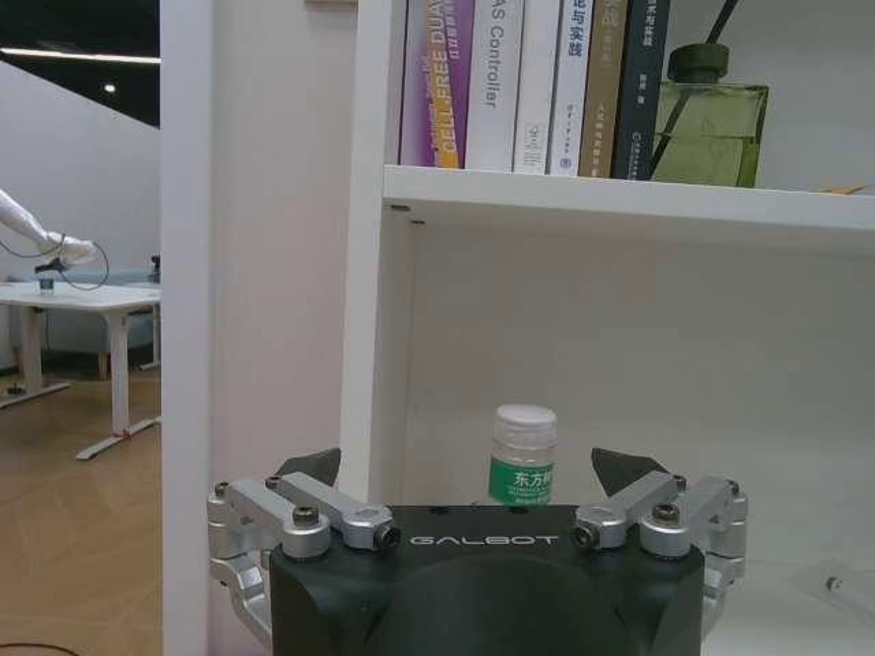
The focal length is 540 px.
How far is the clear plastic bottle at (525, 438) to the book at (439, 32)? Approximately 10.2 inches.
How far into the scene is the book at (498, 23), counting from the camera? Approximately 13.1 inches.
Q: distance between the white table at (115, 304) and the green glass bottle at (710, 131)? Approximately 103.7 inches.
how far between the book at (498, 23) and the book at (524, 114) Approximately 2.3 inches.
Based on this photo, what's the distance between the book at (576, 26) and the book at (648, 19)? Approximately 1.7 inches.
